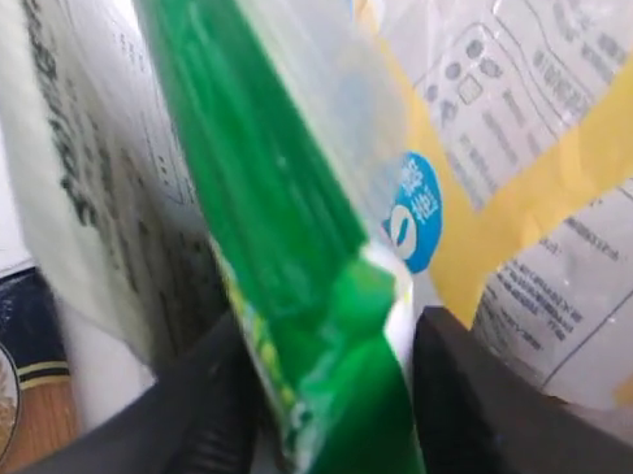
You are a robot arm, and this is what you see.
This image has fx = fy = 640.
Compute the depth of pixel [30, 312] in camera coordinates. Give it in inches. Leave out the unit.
11.9
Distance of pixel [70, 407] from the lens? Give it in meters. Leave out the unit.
0.283
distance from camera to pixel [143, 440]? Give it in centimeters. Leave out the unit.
7.4
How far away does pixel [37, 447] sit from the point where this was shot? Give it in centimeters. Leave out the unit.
26.7
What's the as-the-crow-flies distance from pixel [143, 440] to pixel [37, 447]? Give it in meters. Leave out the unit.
0.224
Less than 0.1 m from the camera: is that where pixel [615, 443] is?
yes
